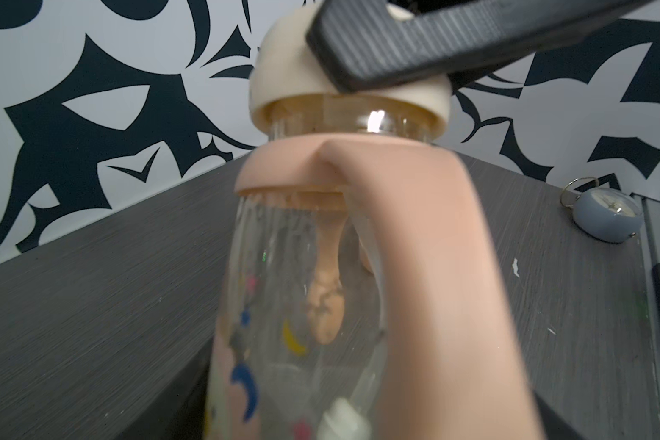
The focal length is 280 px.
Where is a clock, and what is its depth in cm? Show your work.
Pixel: (608, 216)
Endpoints: (588, 233), (612, 189)
Size in pixels = sqrt((612 - 588)^2 + (233 - 189)^2) = 50 px
Real size: about 8.8 cm
Depth = focal length * real size / size in pixels = 280 * 8.8 / 50 = 49.3 cm
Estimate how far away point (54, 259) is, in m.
0.394
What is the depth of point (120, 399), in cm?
26.8
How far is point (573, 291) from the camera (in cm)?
39.1
